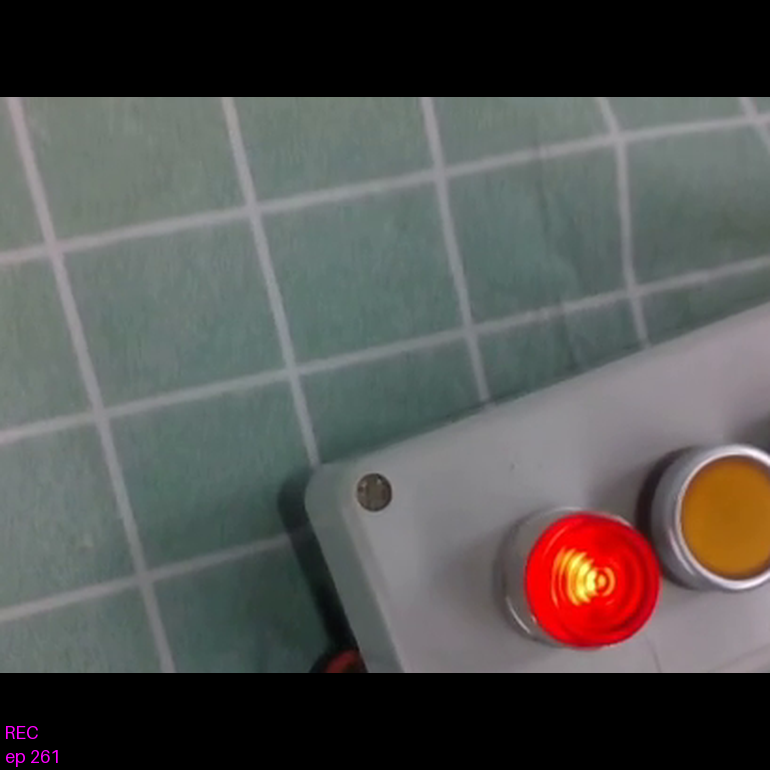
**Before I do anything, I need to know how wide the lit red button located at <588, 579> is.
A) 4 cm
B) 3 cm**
B

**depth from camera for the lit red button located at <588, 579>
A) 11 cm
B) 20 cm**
B

